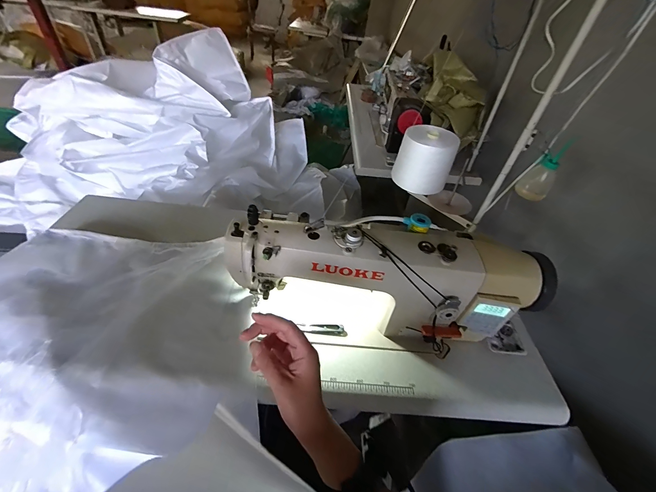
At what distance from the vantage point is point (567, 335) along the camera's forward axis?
0.671 m

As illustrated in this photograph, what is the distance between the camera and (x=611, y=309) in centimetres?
53.1

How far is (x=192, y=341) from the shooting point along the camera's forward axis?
57.9cm

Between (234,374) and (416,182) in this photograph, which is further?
(416,182)

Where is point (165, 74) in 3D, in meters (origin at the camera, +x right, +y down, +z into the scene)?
(-0.675, -0.710, 1.185)

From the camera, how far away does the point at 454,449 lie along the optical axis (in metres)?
0.671

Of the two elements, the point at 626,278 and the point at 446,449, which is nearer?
the point at 626,278

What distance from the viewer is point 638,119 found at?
34.32 inches

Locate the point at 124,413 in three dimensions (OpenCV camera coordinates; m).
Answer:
(-0.357, 0.294, 0.502)

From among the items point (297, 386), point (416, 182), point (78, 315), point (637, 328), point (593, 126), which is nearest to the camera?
point (297, 386)

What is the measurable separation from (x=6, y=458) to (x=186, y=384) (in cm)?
30.0

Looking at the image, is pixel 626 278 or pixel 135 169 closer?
pixel 626 278

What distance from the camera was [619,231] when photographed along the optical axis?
0.712 metres

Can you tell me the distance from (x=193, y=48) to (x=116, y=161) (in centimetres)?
62.2

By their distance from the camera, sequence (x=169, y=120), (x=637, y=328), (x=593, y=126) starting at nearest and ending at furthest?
1. (x=637, y=328)
2. (x=593, y=126)
3. (x=169, y=120)

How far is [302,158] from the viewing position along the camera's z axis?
1.616 meters

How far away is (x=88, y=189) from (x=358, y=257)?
130.3 cm

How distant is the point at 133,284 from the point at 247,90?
3.769 feet

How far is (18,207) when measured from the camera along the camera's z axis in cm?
108.2

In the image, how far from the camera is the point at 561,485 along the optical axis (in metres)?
0.667

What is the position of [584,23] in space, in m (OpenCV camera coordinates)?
(0.464, -0.404, 0.530)

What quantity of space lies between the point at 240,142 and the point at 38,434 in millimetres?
1133

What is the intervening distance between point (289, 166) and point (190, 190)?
60.0cm
